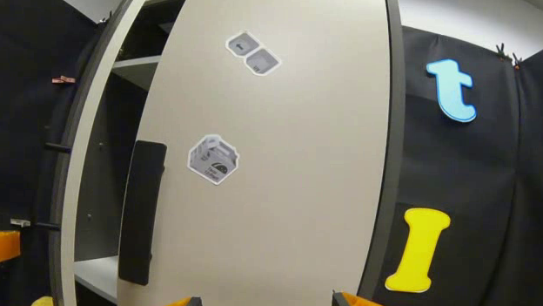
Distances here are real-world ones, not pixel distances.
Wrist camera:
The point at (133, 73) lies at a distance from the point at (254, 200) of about 0.391 meters.
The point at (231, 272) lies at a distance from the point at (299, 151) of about 0.166 meters.
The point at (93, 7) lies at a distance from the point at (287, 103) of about 1.444 meters.
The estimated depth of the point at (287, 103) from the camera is 0.300 meters.
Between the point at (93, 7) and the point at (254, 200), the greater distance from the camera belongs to the point at (93, 7).
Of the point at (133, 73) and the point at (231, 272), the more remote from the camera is the point at (133, 73).
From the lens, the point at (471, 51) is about 0.798 meters away.
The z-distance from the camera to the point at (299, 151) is 0.288 meters.
